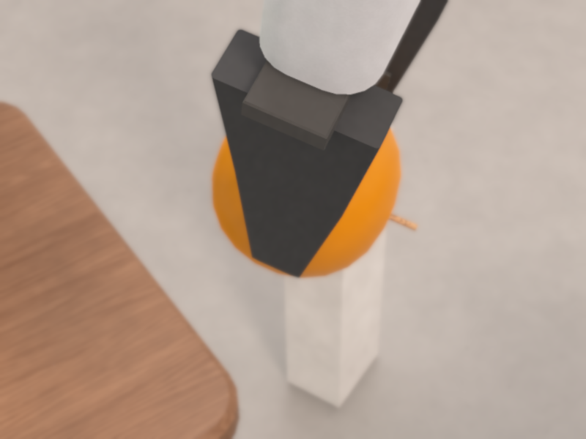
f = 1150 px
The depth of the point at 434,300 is 1.44 metres.
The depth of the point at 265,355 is 1.38 metres.
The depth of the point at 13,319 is 0.84 metres.
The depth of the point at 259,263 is 0.39 metres.
